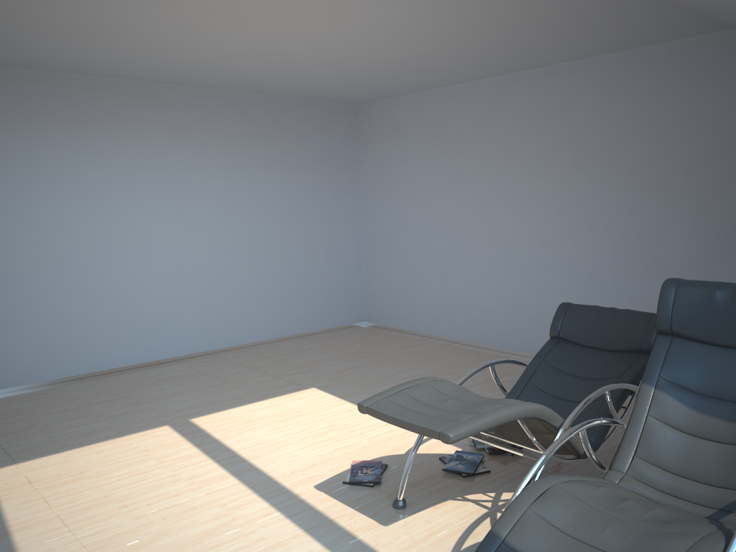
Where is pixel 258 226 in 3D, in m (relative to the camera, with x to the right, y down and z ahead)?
(-1.29, -0.59, 7.49)

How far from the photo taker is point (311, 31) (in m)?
4.76

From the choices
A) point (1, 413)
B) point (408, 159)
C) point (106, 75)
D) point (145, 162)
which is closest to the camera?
point (1, 413)

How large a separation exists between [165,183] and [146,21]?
255 cm

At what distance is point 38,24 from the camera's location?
4.40 metres

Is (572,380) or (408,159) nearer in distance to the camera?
(572,380)

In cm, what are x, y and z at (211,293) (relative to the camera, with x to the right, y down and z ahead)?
(-176, 20, 716)

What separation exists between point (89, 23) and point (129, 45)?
638mm

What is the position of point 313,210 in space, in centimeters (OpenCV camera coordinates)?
(-68, -82, 800)

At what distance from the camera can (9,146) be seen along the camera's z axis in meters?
5.74

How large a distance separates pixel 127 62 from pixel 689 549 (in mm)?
5488

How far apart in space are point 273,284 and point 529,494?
557 cm

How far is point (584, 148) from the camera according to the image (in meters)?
6.00

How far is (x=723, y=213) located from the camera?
5143 mm

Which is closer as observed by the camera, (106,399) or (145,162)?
(106,399)

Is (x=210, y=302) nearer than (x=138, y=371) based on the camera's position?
No

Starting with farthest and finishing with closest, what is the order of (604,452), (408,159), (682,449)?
(408,159) > (604,452) > (682,449)

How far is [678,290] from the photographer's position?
3131 millimetres

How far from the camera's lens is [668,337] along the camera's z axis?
10.3ft

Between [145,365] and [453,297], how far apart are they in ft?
11.4

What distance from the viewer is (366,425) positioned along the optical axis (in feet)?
15.7

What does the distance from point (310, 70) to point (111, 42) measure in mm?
1872

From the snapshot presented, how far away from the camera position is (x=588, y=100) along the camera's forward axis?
19.4ft
